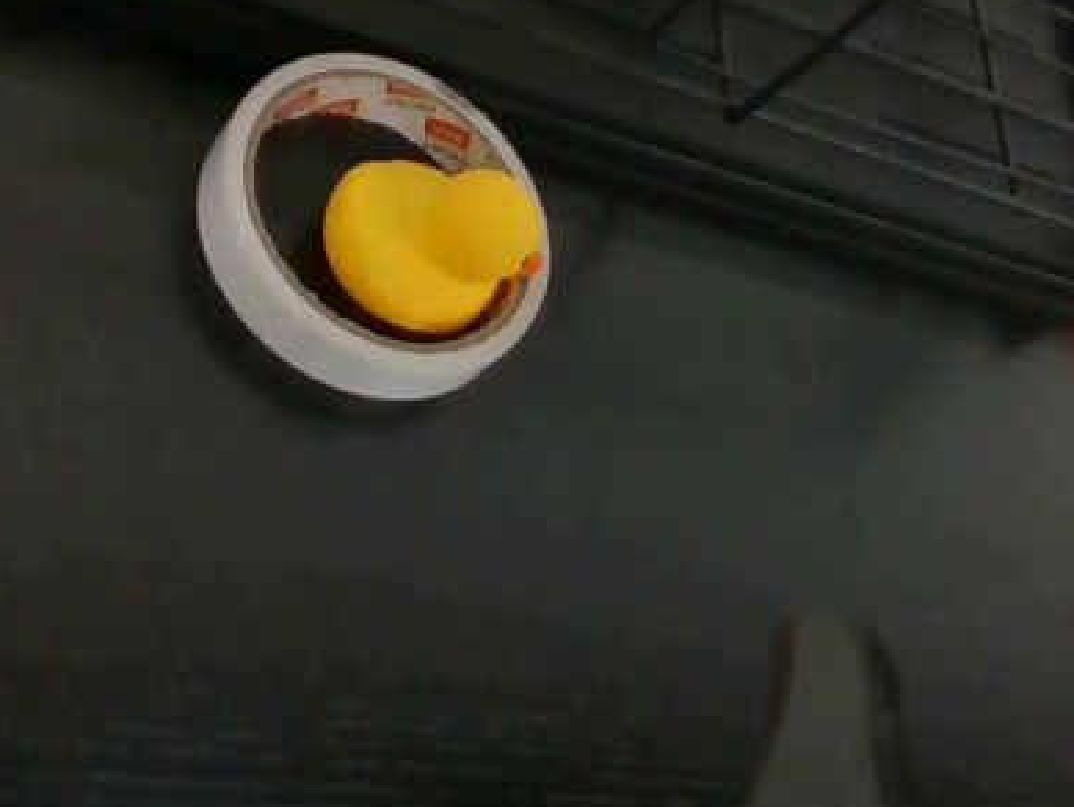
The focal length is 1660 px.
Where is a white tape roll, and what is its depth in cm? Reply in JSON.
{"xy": [349, 357], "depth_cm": 43.1}
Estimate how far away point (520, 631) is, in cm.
43.5
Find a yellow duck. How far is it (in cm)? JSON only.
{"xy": [423, 241], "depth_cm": 45.1}
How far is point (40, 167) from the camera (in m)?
0.422
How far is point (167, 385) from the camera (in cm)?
41.3
